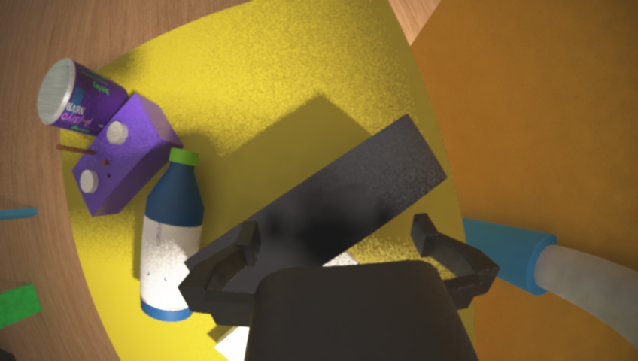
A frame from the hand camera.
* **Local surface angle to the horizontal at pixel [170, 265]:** 32 degrees
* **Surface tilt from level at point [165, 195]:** 28 degrees
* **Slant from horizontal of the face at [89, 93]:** 90 degrees
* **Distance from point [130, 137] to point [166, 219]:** 98 millimetres
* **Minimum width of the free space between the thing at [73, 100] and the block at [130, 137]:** 15 millimetres
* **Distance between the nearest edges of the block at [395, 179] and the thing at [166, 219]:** 20 millimetres
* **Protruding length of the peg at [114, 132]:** 10 millimetres
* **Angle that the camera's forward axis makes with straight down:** 2 degrees
